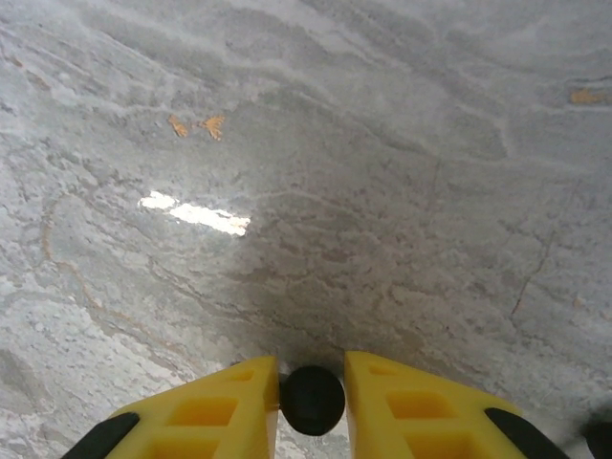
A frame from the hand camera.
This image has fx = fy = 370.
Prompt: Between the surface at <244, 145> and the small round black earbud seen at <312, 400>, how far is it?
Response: around 5.8 cm

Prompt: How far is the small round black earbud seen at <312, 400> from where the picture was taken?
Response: around 8.4 cm

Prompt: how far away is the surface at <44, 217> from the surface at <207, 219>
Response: around 4.3 cm

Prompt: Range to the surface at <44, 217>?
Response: around 9.1 cm

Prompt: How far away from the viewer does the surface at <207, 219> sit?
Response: around 8.4 cm

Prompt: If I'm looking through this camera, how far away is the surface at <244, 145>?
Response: around 7.6 cm

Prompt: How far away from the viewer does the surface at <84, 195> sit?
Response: around 8.7 cm

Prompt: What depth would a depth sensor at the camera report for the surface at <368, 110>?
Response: around 7.0 cm

